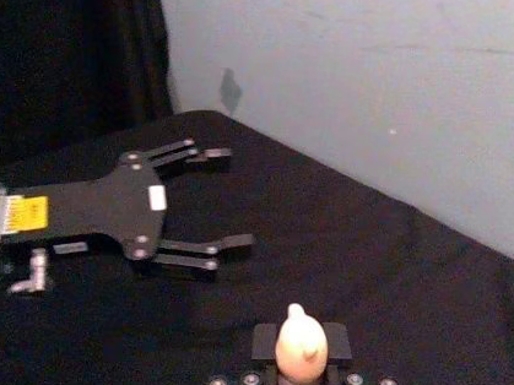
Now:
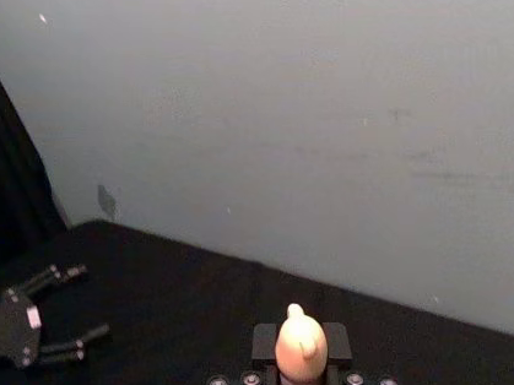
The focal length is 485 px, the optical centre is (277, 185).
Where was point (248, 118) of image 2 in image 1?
[484, 5]
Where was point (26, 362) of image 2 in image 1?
[139, 254]
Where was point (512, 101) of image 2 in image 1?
out of view
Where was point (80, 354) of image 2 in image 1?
[210, 264]
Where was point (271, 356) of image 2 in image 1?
on the gripper
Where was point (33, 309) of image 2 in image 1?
[158, 187]
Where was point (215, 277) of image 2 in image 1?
[355, 208]
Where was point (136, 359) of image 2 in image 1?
[252, 282]
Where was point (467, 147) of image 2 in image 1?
out of view
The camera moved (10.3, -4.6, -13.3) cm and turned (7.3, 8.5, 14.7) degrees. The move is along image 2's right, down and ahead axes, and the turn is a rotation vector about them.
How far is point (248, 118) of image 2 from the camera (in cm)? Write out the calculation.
In image 1: (484, 5)
Lens distortion: small
Without the rotation = (484, 5) rotated by (-7.3, -8.5, -14.7) degrees = (358, 45)
Parallax in x = 358 − 248 = 110 px
Pixels from centre = 358 − 277 = 81 px
Depth = (focal length × move right − pixels from centre × move ahead) / parallax = (485 × 10.3 − 81 × (-13.3)) / 110 = (4995.5 − (-1077.3)) / 110 = 6072.8 / 110 = 55.2 cm
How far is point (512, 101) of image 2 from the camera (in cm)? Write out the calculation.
In image 1: out of view, so can't triangulate
Estimated depth ≈ 36.1 cm
